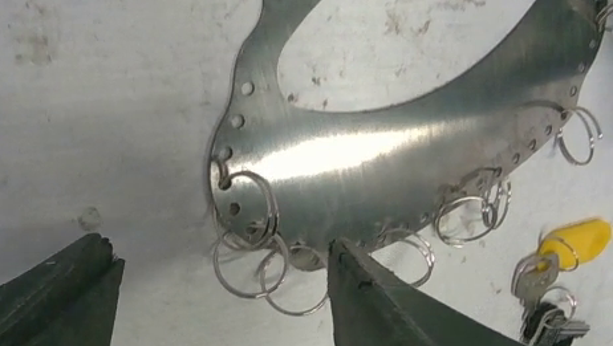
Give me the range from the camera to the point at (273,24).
about 16.1cm
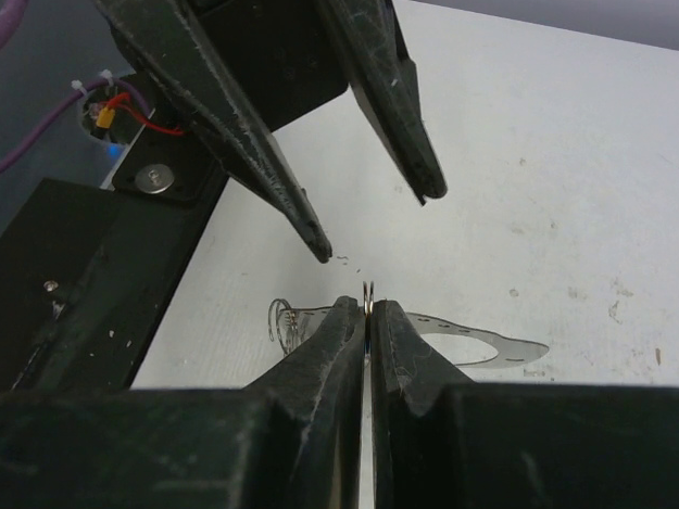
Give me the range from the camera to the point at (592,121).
about 44.5cm
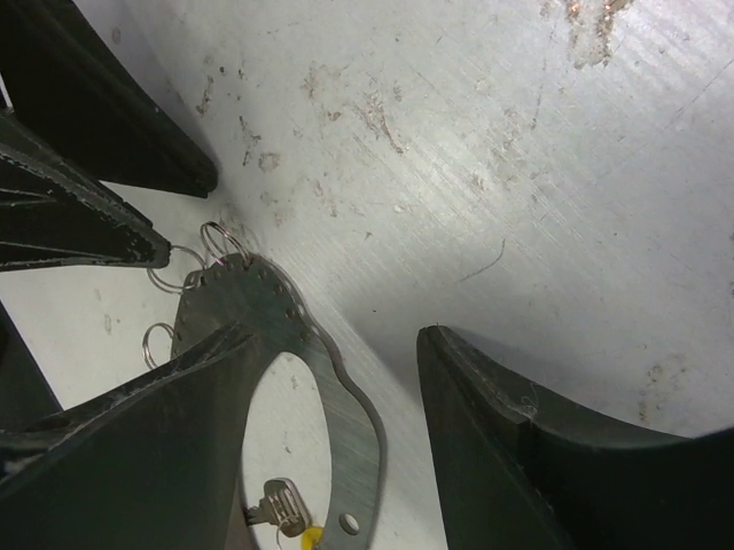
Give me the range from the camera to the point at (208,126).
about 18.7cm
